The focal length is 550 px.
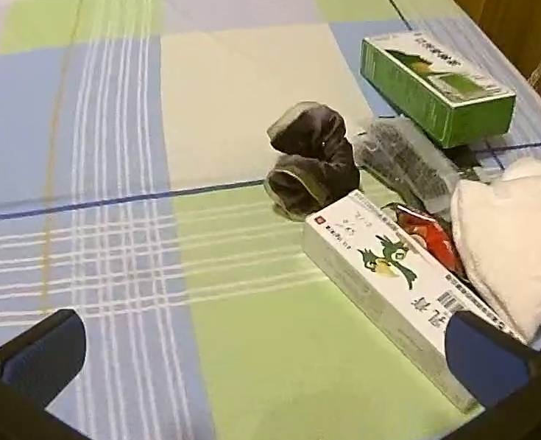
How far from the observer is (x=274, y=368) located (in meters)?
0.258

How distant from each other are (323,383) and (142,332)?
3.61 inches

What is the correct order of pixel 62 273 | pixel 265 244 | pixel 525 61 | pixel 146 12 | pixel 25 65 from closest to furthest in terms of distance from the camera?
pixel 62 273
pixel 265 244
pixel 25 65
pixel 146 12
pixel 525 61

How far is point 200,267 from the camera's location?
0.962ft

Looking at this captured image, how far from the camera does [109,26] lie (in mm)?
437

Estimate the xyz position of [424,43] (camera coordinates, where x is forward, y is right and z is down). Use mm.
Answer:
(389, 117, -132)

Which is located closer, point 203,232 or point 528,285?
point 528,285

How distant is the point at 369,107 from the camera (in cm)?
38.9

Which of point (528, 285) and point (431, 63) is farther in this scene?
point (431, 63)

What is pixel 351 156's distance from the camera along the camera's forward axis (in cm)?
32.5

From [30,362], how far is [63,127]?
279 mm

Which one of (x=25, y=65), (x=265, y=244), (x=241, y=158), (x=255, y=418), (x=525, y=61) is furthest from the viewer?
(x=525, y=61)

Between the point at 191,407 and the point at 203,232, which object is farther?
the point at 203,232

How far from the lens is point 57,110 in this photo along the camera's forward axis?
14.35 inches

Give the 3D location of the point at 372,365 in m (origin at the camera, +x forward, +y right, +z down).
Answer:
(0.261, 0.050, 0.072)

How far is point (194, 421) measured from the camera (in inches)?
9.32

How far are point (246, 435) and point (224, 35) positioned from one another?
323mm

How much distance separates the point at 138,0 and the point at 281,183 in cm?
27.3

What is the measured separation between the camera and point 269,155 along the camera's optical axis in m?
0.351

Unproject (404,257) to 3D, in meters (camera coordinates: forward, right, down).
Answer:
(0.273, 0.068, 0.019)

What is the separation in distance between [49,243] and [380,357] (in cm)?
19.0

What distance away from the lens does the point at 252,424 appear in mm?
238

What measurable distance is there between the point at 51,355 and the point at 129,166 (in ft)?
0.760
